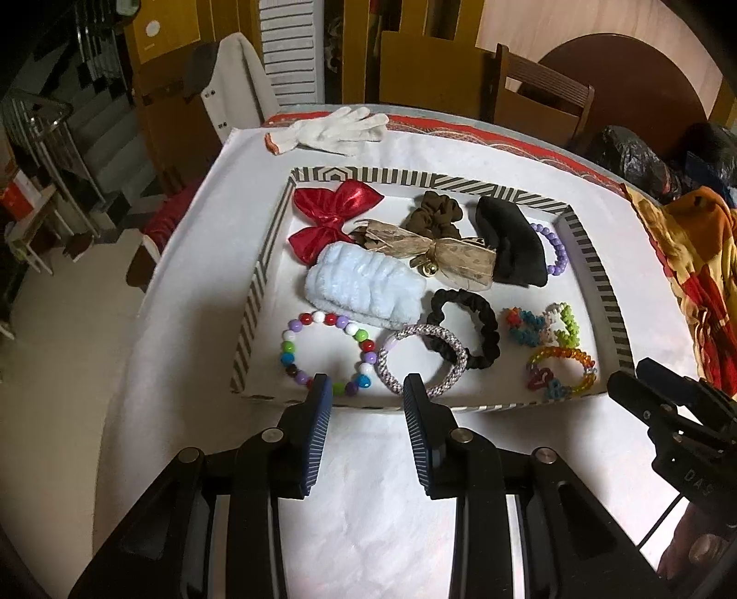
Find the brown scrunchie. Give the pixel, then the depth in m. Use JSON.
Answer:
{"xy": [433, 214], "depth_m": 0.254}

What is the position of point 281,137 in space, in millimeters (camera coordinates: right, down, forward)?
(-128, -252, 346)

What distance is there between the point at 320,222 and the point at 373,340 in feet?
0.382

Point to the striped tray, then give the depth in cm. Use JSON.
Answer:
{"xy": [594, 258], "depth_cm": 23.5}

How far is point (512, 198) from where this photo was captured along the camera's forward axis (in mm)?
278

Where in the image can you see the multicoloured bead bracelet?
(327, 353)

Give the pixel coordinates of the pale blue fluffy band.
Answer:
[364,288]

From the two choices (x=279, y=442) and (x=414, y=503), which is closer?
(x=279, y=442)

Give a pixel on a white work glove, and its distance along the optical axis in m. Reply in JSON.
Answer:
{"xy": [336, 132], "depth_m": 0.358}

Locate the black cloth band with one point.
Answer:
(511, 244)

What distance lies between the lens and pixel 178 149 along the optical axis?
692 mm

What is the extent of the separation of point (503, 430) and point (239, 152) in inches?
18.48

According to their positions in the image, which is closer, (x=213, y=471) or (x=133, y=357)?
(x=213, y=471)

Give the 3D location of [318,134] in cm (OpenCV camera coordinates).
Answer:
(-7.5, -25.6, 35.2)

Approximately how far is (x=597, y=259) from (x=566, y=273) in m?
0.042

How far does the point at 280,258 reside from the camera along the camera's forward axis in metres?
0.243

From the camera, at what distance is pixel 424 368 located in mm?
205

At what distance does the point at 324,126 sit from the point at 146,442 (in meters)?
0.451

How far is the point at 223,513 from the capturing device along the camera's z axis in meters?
0.144

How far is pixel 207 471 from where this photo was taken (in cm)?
6.4

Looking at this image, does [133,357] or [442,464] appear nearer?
[442,464]

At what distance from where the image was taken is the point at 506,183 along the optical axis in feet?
1.105

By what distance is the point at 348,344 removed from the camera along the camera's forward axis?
0.212 metres
